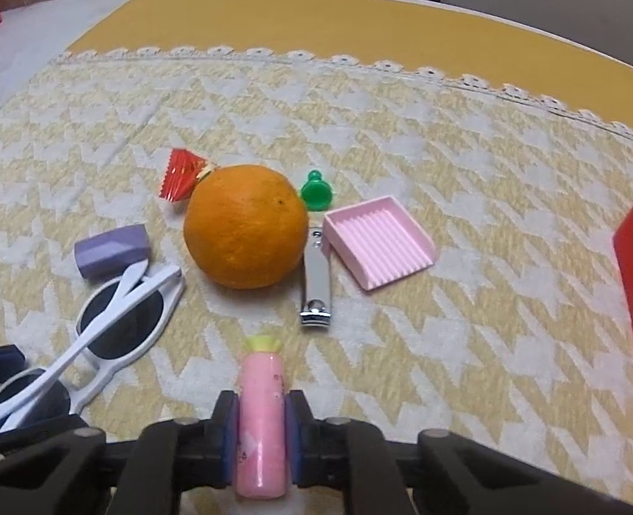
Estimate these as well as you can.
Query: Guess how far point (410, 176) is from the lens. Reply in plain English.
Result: Depth: 25.9cm.
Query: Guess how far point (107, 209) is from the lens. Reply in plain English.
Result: Depth: 23.8cm.
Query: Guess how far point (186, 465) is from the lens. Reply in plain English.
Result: Depth: 8.6cm.
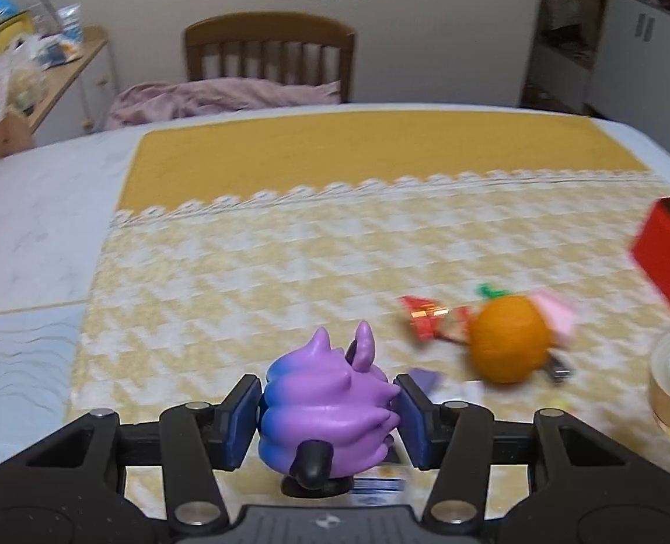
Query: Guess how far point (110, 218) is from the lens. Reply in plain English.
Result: Depth: 37.4cm.
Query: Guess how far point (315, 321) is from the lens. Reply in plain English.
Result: Depth: 29.5cm.
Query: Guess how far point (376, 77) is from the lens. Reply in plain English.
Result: Depth: 119.7cm.
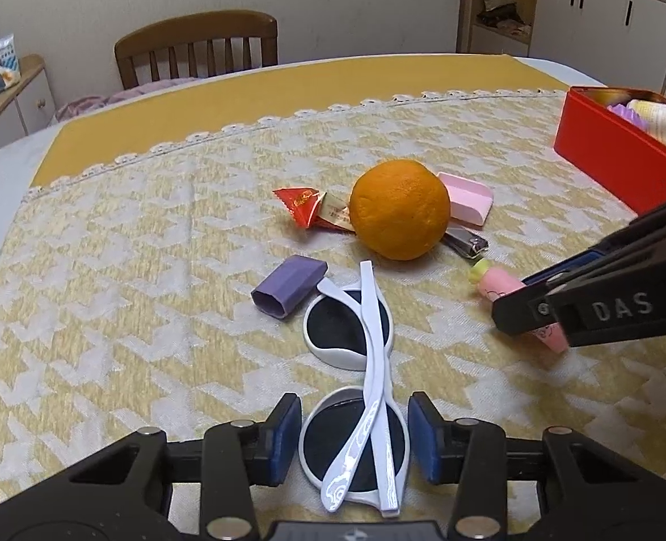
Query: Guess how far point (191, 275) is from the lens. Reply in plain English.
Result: Depth: 23.3cm.
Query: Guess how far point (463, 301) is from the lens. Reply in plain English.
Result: Depth: 21.2cm.
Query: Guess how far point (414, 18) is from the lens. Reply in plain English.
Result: Depth: 118.6cm.
